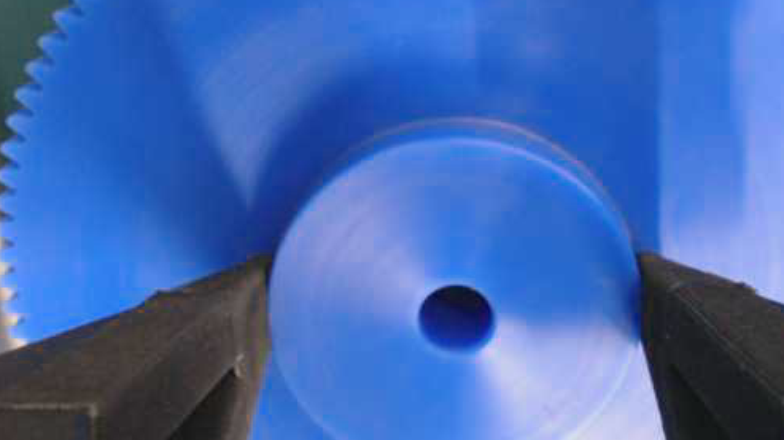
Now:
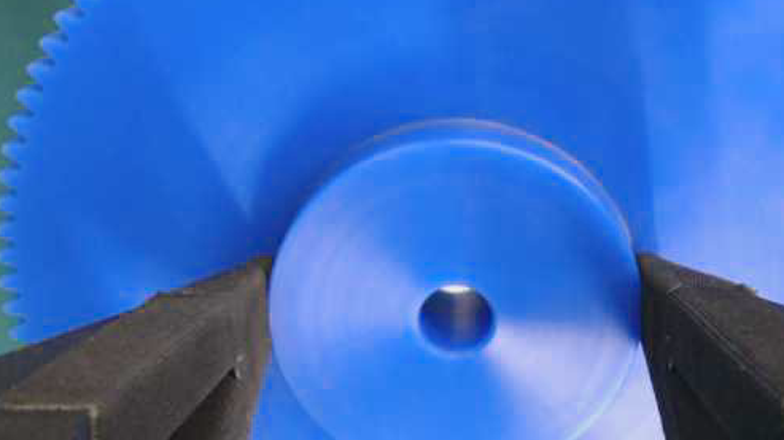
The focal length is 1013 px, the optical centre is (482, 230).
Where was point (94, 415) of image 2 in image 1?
on the gripper
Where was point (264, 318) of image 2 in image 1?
moved
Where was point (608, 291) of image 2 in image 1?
moved
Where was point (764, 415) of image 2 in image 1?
on the gripper
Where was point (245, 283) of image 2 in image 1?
moved
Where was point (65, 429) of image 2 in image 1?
on the gripper
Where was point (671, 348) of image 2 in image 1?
on the gripper
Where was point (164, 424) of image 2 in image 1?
on the gripper
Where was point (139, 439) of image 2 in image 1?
on the gripper
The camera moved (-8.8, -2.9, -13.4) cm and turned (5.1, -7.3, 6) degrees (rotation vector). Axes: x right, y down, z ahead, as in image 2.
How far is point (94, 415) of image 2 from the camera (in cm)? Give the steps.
Same point in image 1: it moves with the camera, so can't triangulate
Depth by eye: about 10.1 cm
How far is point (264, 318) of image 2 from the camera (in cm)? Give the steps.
Same point in image 1: it moved, so can't triangulate
Depth by eye: about 15.7 cm
